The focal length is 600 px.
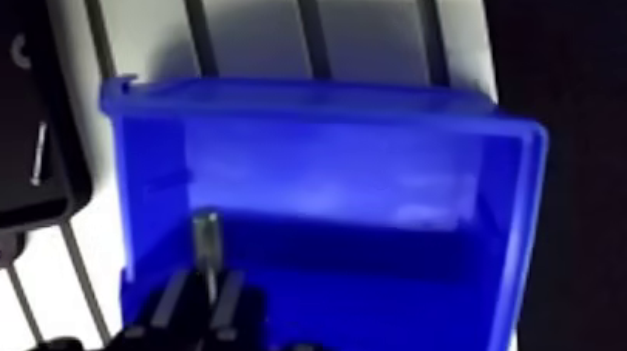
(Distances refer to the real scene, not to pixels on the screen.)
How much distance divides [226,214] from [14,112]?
4.85 inches

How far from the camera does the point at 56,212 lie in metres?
0.278

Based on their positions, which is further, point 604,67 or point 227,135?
point 604,67

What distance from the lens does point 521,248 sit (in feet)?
0.636

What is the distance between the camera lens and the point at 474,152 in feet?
0.845

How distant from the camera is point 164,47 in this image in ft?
0.864

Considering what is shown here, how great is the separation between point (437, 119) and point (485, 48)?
77 millimetres

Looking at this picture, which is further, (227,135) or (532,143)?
(227,135)

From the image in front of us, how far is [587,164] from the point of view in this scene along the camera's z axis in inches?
44.09

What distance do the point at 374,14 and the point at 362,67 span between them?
0.078ft

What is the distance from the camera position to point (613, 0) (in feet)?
3.354

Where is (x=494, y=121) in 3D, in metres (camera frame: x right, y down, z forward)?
(0.058, -0.018, 0.185)

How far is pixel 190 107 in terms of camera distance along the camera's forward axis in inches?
7.72

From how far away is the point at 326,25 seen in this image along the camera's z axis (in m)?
0.251

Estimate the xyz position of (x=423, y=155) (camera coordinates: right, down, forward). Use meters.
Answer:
(0.049, -0.009, 0.261)

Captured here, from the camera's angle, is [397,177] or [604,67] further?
[604,67]

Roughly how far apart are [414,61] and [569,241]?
106.3 cm

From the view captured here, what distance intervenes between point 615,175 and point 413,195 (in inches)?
40.63

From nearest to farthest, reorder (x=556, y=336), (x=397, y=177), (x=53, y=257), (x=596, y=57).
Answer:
(x=397, y=177) < (x=53, y=257) < (x=596, y=57) < (x=556, y=336)

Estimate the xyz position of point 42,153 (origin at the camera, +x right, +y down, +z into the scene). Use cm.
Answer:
(-13.7, -1.3, 27.8)

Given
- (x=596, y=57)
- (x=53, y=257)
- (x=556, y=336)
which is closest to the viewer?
(x=53, y=257)

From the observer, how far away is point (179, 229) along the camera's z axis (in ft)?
0.917

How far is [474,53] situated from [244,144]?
110mm
